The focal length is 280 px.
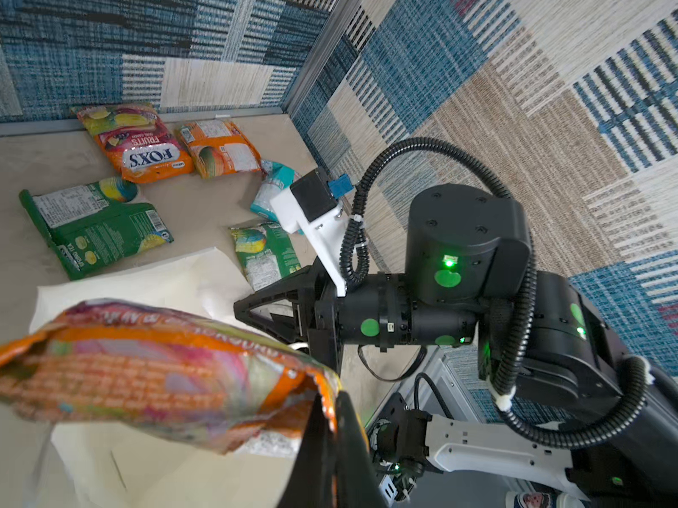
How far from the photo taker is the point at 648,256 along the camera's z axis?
0.471 m

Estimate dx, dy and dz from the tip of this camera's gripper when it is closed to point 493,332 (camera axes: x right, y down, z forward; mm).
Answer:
(106, 1, 99)

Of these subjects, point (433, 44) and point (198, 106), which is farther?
point (198, 106)

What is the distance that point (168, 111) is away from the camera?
1.968 feet

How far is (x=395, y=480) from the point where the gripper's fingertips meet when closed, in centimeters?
61.5

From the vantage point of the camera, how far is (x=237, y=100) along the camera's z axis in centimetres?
69.7

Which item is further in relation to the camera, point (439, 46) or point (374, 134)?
point (374, 134)

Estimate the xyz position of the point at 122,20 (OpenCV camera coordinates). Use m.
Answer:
(-0.331, -0.336, 0.414)

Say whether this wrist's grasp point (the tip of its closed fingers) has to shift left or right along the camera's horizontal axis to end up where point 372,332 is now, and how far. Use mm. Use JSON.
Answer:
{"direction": "right", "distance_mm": 30}

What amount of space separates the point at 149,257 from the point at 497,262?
50.9cm

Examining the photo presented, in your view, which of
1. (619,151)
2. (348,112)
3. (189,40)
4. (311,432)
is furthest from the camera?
(348,112)

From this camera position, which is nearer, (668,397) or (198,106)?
(668,397)

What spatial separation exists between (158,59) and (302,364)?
2.080 feet

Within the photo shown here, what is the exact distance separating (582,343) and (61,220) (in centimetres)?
60.0

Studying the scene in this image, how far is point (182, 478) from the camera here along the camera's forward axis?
0.393 metres

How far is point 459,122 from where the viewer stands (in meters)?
0.571

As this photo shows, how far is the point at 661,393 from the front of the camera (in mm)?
222

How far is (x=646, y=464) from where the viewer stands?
236 millimetres

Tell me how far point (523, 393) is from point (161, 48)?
680 millimetres

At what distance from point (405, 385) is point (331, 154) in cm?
60.1

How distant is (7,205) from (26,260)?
0.081 metres

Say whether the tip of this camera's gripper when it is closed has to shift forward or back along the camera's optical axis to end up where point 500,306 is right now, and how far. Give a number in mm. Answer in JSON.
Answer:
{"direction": "forward", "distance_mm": 97}

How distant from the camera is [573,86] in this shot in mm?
450

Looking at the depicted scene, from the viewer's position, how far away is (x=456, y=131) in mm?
582

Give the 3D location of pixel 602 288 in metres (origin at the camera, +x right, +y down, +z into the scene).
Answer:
(0.474, 0.057, 0.525)

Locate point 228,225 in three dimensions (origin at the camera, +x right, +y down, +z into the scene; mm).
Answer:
(-226, -55, 570)

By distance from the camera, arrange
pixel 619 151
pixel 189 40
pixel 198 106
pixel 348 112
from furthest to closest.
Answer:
pixel 348 112
pixel 198 106
pixel 189 40
pixel 619 151
